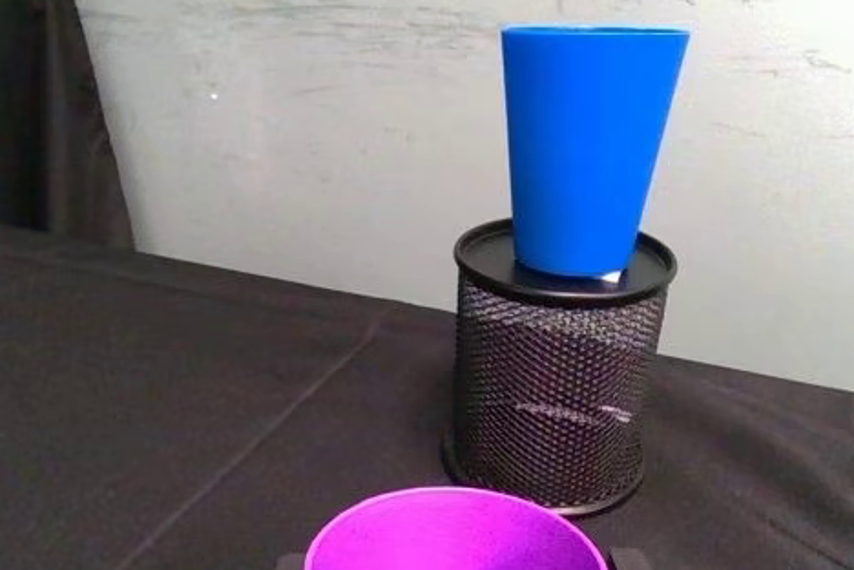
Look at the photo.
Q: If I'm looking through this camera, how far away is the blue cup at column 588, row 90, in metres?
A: 0.226 metres
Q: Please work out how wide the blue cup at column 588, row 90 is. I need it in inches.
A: 2.0 inches
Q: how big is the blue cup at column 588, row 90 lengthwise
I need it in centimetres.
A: 8.4 centimetres
